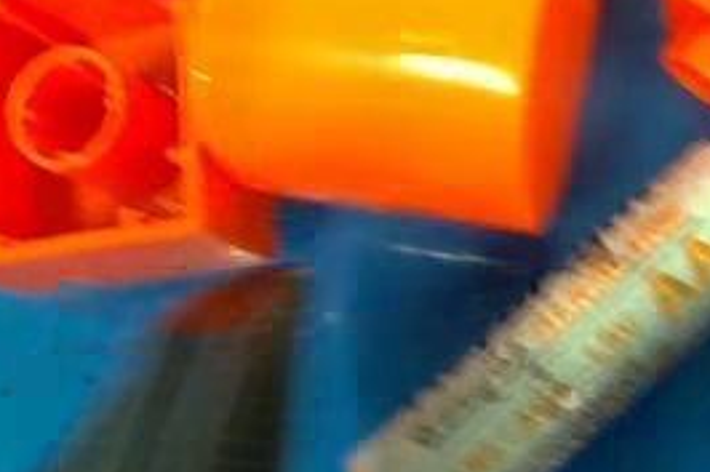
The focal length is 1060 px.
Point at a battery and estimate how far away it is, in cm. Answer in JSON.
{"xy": [700, 241], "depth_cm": 9.8}
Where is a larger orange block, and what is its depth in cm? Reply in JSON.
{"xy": [391, 33], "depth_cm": 9.1}
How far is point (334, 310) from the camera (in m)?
0.116
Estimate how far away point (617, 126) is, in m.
0.113
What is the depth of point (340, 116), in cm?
9.4
